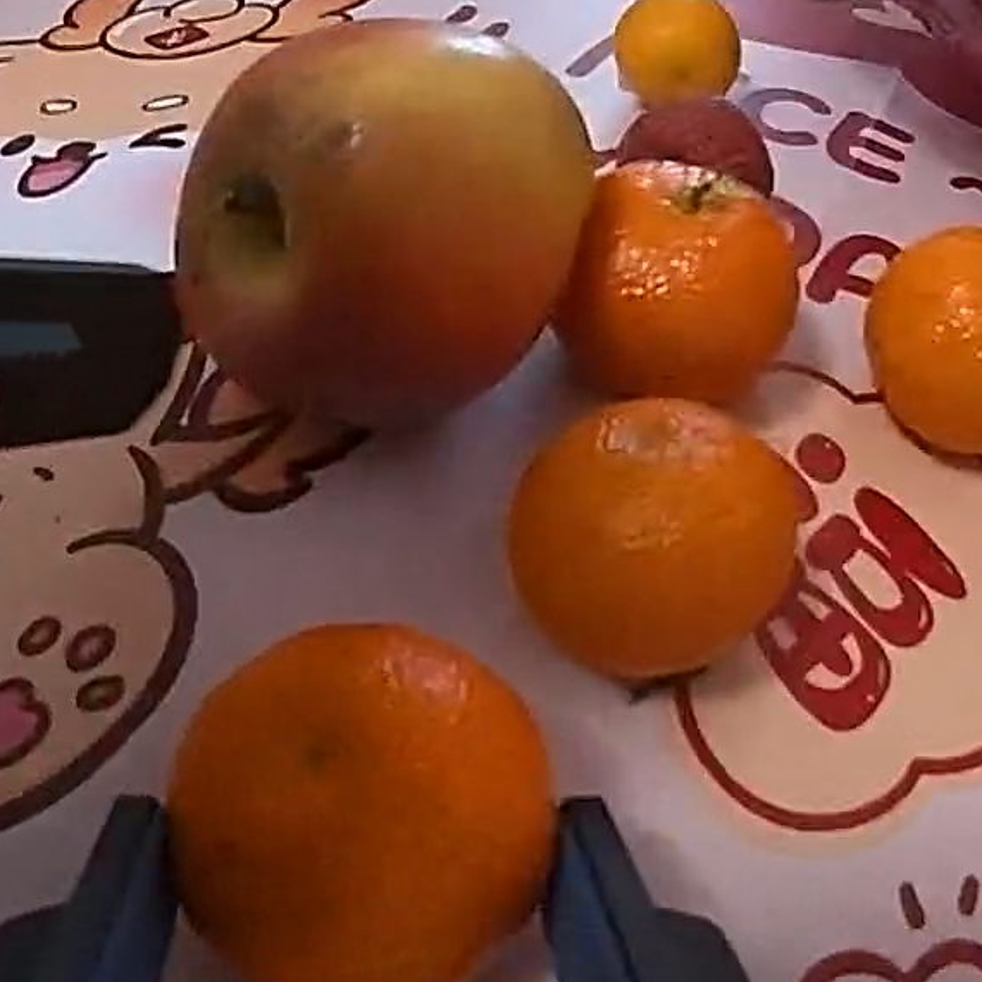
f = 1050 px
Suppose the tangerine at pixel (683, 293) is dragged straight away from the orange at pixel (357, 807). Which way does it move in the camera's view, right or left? right
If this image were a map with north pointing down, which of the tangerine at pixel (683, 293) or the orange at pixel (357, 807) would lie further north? the orange
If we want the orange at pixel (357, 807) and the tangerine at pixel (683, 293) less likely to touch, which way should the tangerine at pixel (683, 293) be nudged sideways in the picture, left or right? right
